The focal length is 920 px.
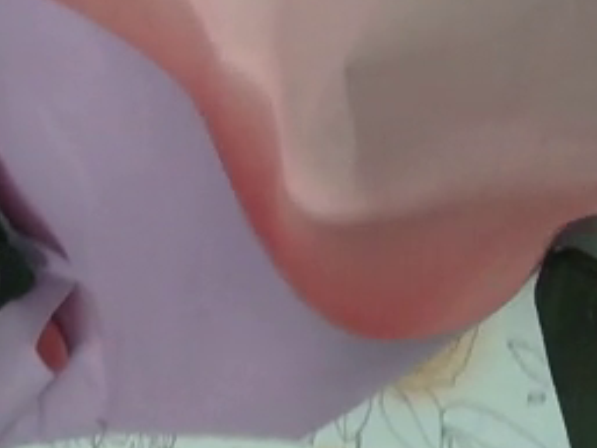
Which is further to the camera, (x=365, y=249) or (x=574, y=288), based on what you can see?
(x=365, y=249)

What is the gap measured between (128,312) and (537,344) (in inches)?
3.96

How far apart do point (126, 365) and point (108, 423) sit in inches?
1.39

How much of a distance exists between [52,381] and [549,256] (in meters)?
0.164

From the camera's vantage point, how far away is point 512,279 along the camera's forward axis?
0.510 ft

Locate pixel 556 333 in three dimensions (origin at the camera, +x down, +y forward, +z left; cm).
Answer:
(1.7, 14.4, -4.0)

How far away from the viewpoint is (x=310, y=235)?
174 mm

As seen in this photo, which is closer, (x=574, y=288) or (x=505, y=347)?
(x=574, y=288)

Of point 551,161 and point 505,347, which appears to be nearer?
point 551,161

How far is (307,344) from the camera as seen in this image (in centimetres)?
18.5

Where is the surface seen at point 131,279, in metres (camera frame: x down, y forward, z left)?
(0.013, 0.213, 0.039)

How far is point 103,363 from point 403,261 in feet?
0.355

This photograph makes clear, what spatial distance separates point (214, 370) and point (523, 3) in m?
0.110

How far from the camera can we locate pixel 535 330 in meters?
0.159

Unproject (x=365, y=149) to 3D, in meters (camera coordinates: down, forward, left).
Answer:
(-0.013, 0.162, -0.012)

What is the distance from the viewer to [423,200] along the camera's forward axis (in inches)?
6.28

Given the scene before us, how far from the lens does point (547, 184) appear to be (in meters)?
0.146

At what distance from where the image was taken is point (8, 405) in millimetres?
279

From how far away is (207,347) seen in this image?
20.6 centimetres

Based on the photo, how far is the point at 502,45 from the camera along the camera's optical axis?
14.2cm
